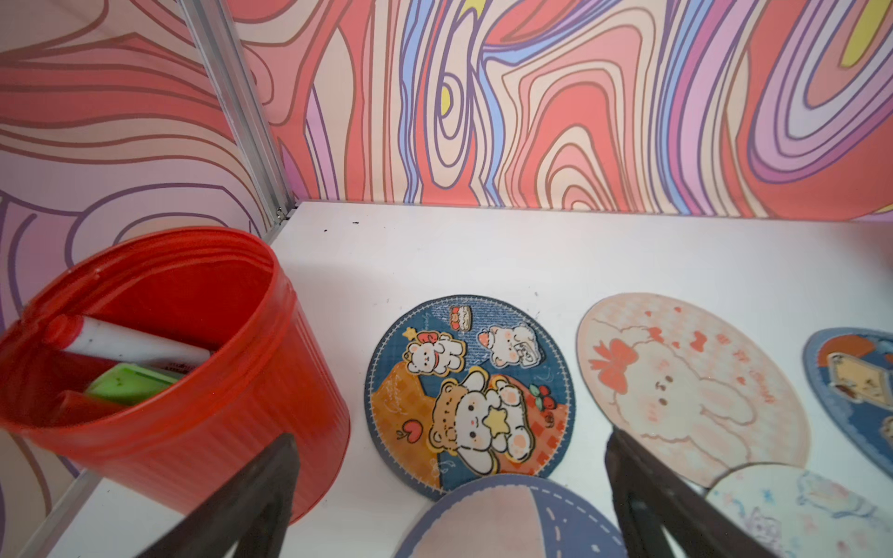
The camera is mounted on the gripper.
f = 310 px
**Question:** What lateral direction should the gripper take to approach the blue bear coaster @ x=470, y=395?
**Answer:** right

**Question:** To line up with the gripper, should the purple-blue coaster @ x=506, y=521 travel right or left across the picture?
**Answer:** left

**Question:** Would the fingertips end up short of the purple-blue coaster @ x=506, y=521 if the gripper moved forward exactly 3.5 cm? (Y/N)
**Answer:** Y

